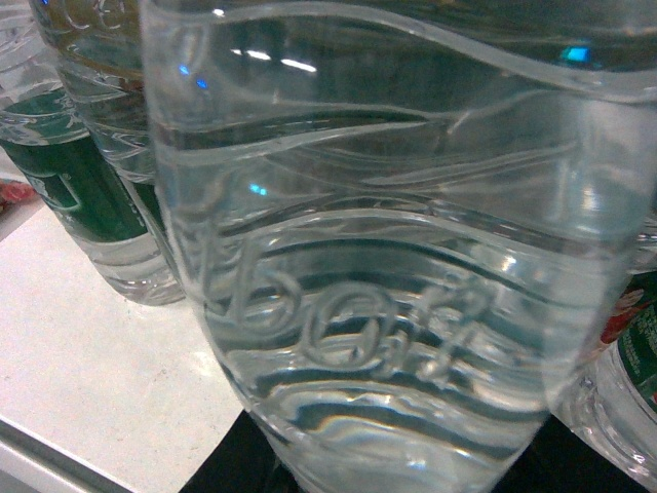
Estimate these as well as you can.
Input: Distance to the spot at (49, 110) exceeds distance to the spot at (592, 462) by how much in centimeters?
Output: 7.9 centimetres.
Input: What is the depth value of the spot at (573, 466) in centimeters?
Output: 6.3 centimetres.
Input: Estimate the distance that separates the spot at (70, 203) and the spot at (592, 462). In centimeters, please.
Output: 19.3 centimetres.
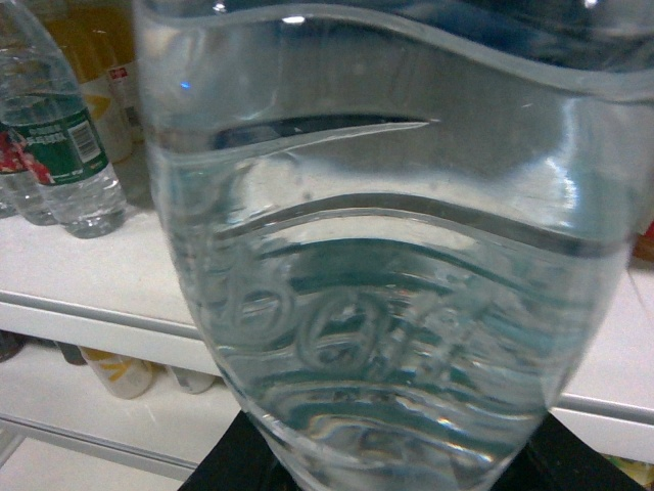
Input: Distance to the spot at (33, 370) exceeds distance to the spot at (18, 169) by how much in centimeters?
Output: 27.8 centimetres.
Input: What is the depth value of the spot at (95, 154) in centimeters?
Output: 35.2 centimetres.
Input: Estimate the distance that separates the spot at (18, 169) and the spot at (40, 173). In centimeters, please.
Output: 4.7 centimetres.
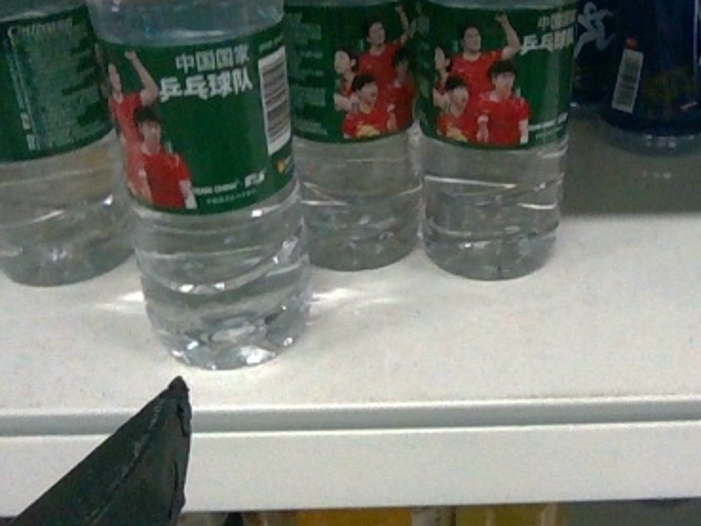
Input: Distance to the spot at (593, 57) exceeds distance to the spot at (141, 92) by how much in centimeters?
Output: 22.3 centimetres.
Input: What is the depth value of the spot at (44, 251) in centimeters?
Output: 33.0 centimetres.
Input: Estimate the distance that separates the spot at (593, 57) and the spot at (599, 238). In centimeters, please.
Output: 15.5 centimetres.
